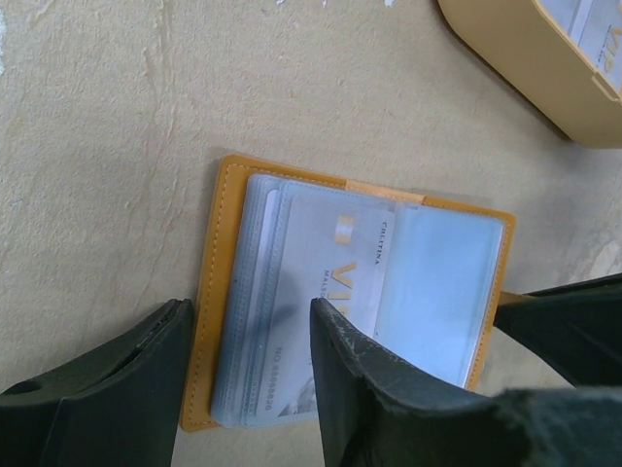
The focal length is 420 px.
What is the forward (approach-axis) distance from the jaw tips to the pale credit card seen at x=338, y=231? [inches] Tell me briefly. Something like 1.2 in.
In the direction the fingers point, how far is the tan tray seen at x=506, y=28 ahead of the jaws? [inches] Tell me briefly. It's 3.8 in.
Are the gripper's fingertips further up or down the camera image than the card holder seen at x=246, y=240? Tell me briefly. The gripper's fingertips are further down in the camera image.
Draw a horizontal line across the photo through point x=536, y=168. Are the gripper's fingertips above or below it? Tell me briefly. The gripper's fingertips appear below point x=536, y=168 in the photo.
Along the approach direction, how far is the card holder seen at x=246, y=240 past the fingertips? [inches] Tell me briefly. 0.7 in in the pointing direction.
